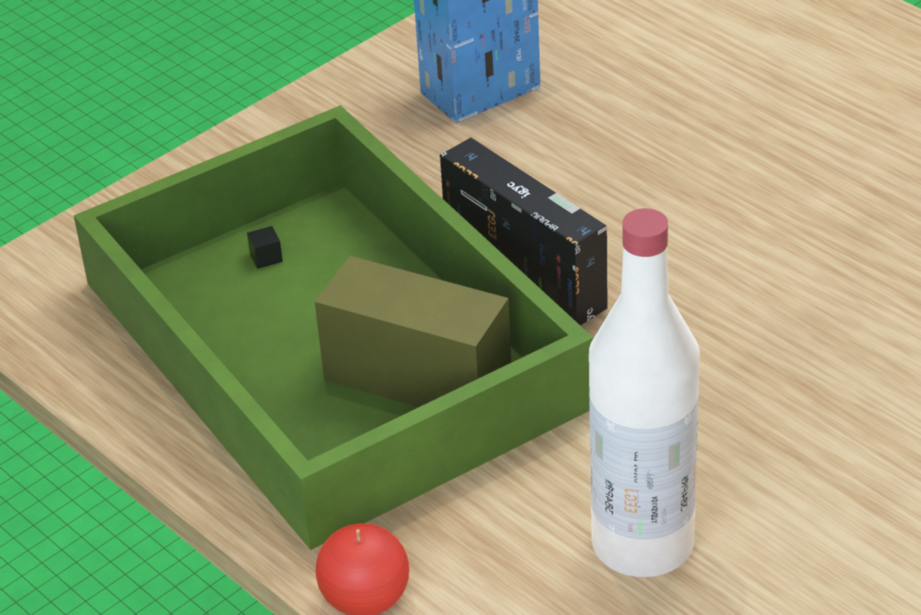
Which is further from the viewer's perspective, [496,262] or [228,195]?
[228,195]

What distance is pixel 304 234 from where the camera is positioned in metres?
1.946

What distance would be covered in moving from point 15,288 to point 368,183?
1.036 ft

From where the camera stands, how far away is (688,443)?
156.1 centimetres

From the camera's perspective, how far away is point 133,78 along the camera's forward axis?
3.639 m

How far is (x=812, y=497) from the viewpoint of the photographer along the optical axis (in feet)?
5.521

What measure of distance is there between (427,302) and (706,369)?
0.772ft

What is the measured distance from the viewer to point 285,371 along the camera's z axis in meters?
1.813

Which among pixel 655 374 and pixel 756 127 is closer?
pixel 655 374

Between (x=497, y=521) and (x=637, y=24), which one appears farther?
(x=637, y=24)

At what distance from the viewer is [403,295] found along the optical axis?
174.9 cm

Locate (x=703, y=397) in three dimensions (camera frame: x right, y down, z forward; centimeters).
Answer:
(19.2, 7.1, 177.1)

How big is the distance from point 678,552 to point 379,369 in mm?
293

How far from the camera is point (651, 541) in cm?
160.6

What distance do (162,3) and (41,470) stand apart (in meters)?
1.117

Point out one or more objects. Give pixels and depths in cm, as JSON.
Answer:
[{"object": "cube", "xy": [265, 247], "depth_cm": 190.2}, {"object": "bottle", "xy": [643, 414], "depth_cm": 152.4}]

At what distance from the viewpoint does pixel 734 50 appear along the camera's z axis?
6.985ft

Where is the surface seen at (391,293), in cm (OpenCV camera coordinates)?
(-5.4, -1.1, 175.2)
